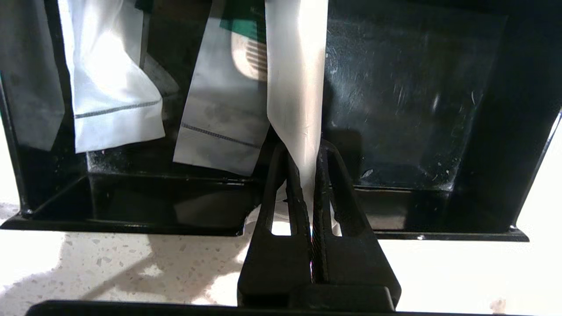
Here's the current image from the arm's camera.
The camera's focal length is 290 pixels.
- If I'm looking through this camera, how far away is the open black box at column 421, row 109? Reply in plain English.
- It's roughly 14.8 centimeters from the lens.
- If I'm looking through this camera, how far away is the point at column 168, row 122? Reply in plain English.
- It's roughly 13.9 centimeters from the lens.
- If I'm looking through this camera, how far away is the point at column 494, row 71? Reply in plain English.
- It's roughly 14.1 centimeters from the lens.
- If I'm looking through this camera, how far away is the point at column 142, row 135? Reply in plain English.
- It's roughly 12.1 centimeters from the lens.
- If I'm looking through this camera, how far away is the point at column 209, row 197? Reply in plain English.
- It's roughly 13.2 centimeters from the lens.
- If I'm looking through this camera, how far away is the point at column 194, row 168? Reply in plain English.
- It's roughly 14.4 centimeters from the lens.
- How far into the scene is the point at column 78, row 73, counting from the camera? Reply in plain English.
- I'd estimate 11.8 centimeters.
